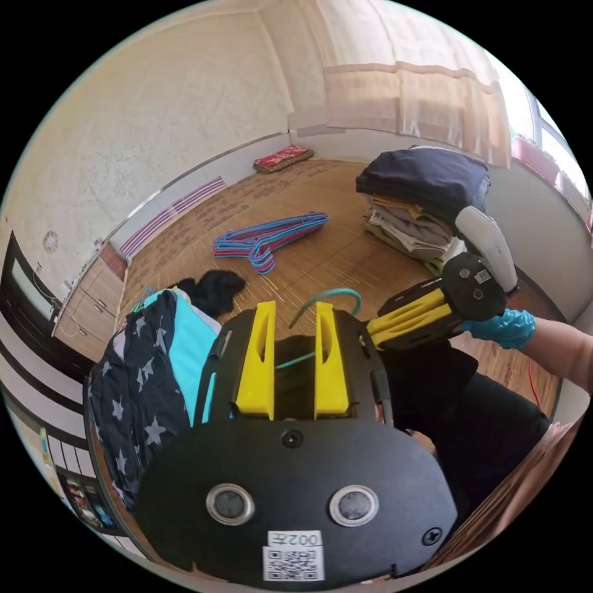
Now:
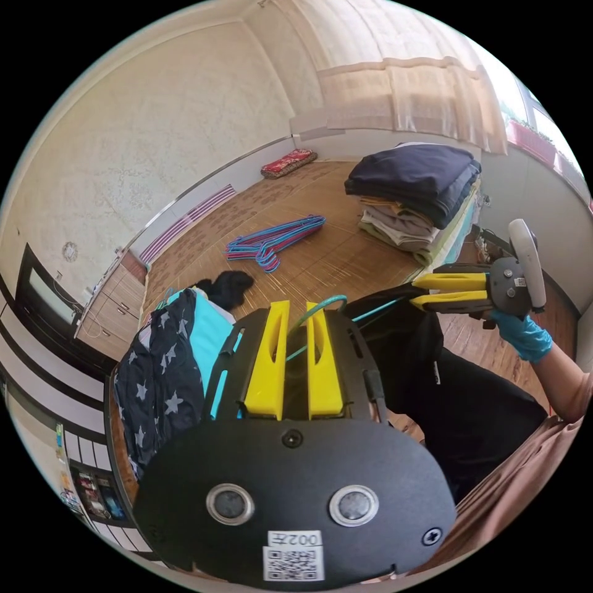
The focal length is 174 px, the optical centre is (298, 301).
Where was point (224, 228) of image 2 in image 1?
[211, 222]
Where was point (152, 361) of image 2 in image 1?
[128, 374]
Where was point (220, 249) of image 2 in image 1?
[206, 244]
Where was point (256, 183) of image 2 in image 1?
[248, 177]
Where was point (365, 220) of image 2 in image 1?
[373, 222]
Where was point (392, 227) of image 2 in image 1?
[404, 232]
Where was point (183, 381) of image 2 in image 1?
[164, 406]
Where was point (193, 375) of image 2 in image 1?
[175, 400]
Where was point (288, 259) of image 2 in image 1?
[286, 260]
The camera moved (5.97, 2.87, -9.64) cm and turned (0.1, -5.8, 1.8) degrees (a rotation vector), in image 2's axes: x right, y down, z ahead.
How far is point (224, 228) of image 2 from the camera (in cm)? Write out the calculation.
Same point in image 1: (211, 222)
Lens distortion: too large to triangulate
Depth by eye ≈ 138.6 cm
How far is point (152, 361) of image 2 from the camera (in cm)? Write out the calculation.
Same point in image 1: (128, 374)
Lens distortion: too large to triangulate
Depth by eye ≈ 57.8 cm
